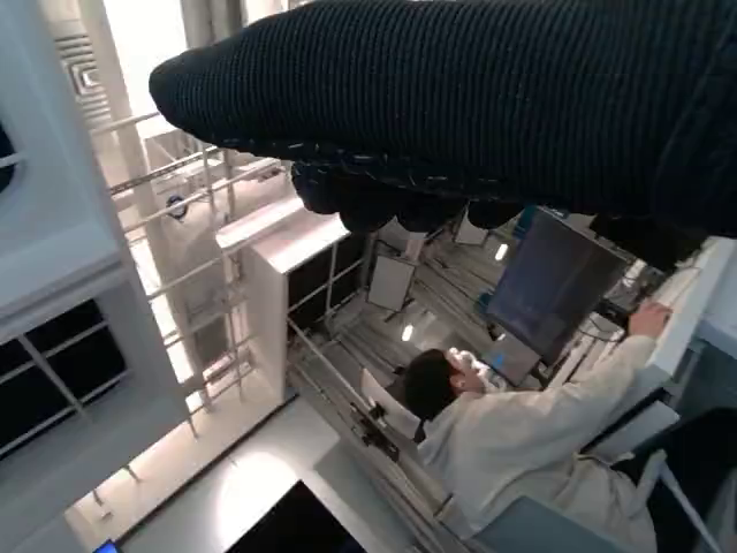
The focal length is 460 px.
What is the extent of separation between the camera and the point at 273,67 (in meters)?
0.072

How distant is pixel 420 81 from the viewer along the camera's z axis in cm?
6.3

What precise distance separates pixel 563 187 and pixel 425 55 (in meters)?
0.026

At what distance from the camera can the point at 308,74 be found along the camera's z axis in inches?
2.76

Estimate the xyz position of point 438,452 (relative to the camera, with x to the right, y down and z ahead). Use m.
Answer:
(0.170, 0.425, 1.108)

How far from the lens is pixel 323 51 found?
6.8 centimetres

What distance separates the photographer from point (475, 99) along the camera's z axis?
0.061m

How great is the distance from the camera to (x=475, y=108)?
0.062 metres

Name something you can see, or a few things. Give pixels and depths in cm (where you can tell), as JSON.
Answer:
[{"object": "person", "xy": [518, 427]}, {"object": "glove", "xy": [484, 104], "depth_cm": 6.1}]

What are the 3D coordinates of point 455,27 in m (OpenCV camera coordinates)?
(0.012, -0.033, 0.061)

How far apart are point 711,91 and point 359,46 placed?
4.3 centimetres

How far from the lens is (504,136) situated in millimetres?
62

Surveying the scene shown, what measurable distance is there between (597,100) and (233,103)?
0.055 m

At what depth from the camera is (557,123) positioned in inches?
2.29
